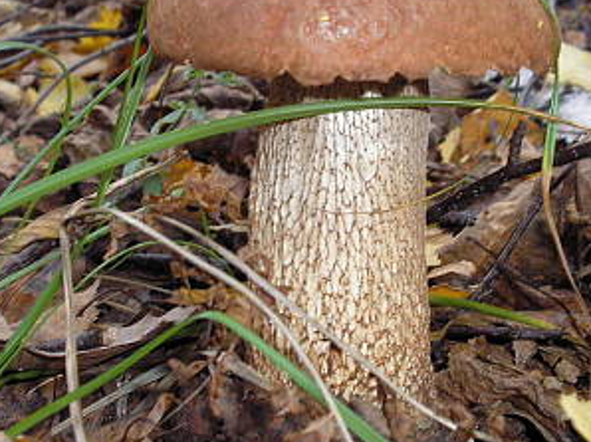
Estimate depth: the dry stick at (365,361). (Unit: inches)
9.8 in.

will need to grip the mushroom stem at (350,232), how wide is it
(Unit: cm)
4.8 cm.

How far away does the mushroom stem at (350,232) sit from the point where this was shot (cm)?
29.7 cm.

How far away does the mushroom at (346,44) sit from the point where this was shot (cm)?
24.5 cm.

